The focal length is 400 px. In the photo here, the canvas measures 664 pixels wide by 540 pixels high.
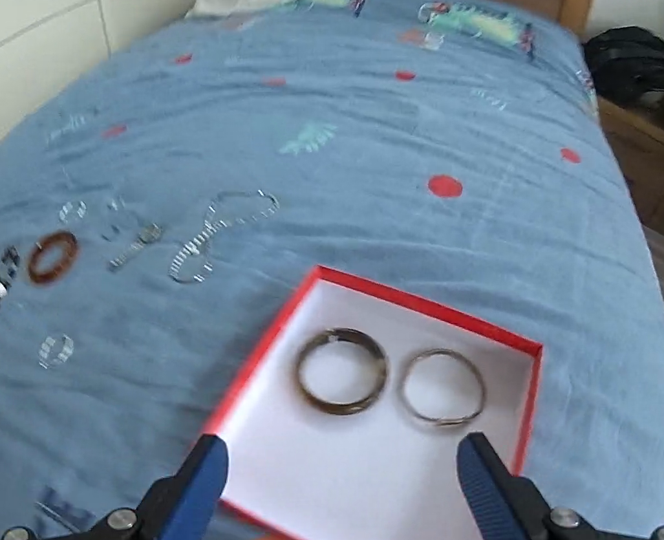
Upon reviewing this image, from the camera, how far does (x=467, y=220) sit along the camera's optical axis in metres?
0.436

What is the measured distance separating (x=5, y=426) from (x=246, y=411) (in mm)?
257

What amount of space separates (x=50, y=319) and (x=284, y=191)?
304 millimetres

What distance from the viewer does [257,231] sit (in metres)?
0.416

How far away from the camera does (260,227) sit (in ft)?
1.383

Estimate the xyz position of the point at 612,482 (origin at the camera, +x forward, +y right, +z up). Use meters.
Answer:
(0.233, 0.235, -0.165)

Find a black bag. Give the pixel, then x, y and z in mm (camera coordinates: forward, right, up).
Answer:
[629,63], at (989, 1039, 807)

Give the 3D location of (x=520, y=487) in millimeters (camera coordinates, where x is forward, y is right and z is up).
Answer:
(74, 44, -49)

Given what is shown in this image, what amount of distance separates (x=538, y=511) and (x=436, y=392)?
240 mm

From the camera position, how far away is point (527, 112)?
686mm

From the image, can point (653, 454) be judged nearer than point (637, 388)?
Yes

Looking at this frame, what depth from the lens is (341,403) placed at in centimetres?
29.3

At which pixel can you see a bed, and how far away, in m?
[348, 143], 0.546 m

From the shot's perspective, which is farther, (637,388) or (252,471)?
(637,388)

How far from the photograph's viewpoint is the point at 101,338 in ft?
1.080

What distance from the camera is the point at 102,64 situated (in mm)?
965

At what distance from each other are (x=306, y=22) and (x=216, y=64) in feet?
1.394

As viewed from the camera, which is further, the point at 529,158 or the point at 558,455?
the point at 529,158

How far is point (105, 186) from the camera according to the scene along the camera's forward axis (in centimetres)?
48.8
